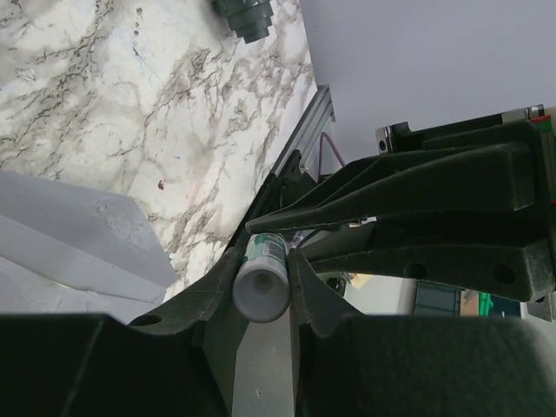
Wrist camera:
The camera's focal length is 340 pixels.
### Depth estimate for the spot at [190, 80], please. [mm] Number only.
366

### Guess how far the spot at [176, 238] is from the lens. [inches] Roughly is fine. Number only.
15

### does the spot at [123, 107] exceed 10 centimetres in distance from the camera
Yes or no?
Yes.

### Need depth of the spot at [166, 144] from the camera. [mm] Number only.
342

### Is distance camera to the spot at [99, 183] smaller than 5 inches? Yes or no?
No.

